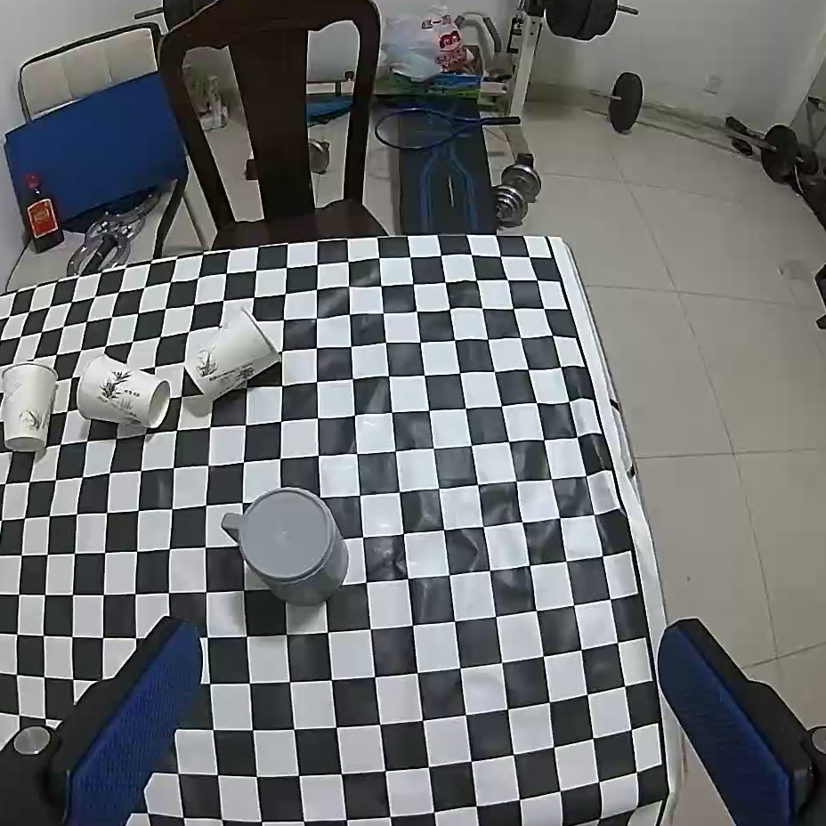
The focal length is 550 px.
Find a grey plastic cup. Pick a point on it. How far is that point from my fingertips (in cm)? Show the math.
Where the fingertips would meet: pixel (434, 617), depth ≈ 12.9 cm
Grey plastic cup: pixel (287, 534), depth ≈ 40.6 cm
Forward = object depth - fingertip depth = 40.6 - 12.9 = 27.7 cm
Right of the fingertips ≈ -10.9 cm
Down from the fingertips ≈ 1.6 cm
Straight-line distance = √(forward² + right² + down²) = √(27.7² + (-10.9)² + 1.6²) = 29.8 cm
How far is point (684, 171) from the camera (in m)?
1.99
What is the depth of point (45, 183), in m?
0.94
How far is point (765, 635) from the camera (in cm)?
121.6
